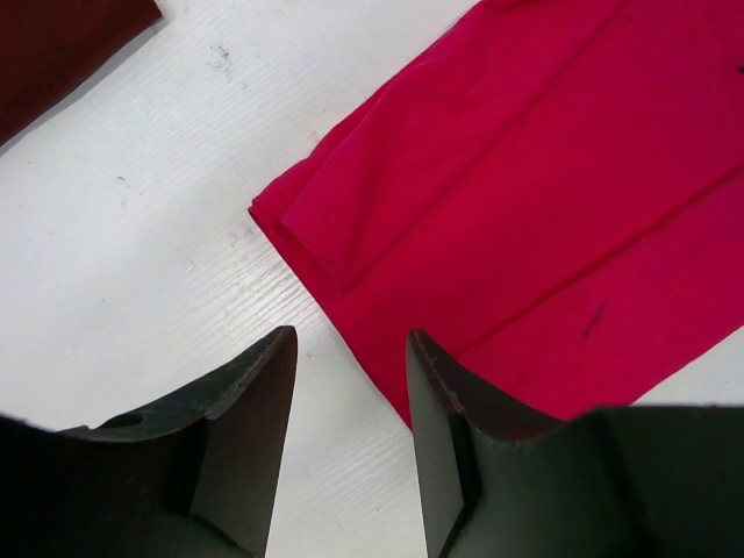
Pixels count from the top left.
**Question:** Follow the gripper's pointing line: does it get within 5 centimeters of the bright crimson-red cloth t-shirt at (528, 202)?
**Answer:** No

**Question:** How far away from the viewer does the bright crimson-red cloth t-shirt at (528, 202) sit? Use centimeters.
**Answer:** 25.9 centimeters

